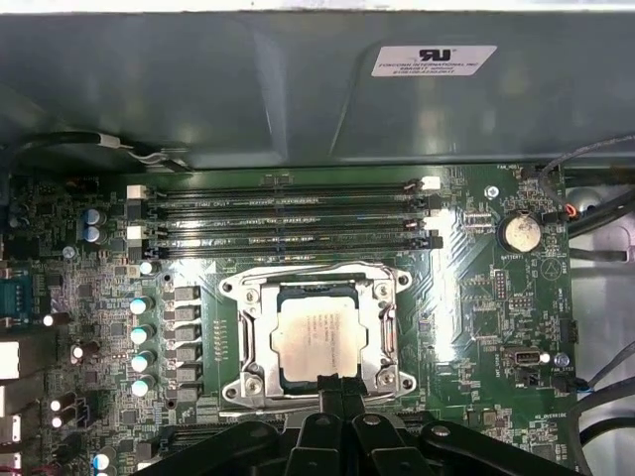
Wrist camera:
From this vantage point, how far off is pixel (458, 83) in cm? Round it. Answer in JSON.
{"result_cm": 12}

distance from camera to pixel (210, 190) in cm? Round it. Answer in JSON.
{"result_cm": 21}

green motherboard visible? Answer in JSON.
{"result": true}

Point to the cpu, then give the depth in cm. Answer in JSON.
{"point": [319, 340], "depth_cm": 21}

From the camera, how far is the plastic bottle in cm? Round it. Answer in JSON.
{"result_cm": null}

